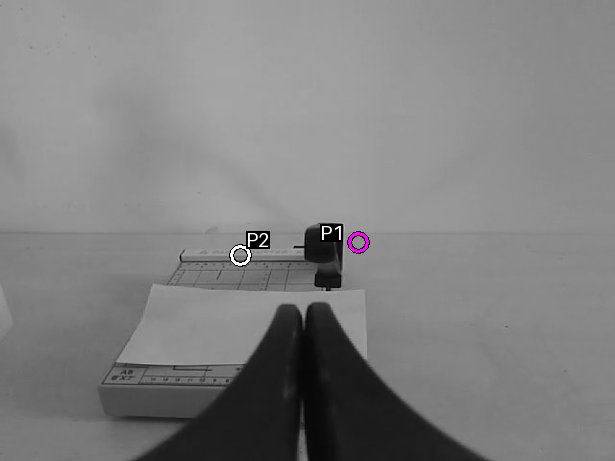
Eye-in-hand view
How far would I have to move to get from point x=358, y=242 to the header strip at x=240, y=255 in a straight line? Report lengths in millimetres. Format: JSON {"value_mm": 188}
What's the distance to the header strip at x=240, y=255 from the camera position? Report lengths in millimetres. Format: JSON {"value_mm": 561}
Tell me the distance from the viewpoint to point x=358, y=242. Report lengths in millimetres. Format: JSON {"value_mm": 671}
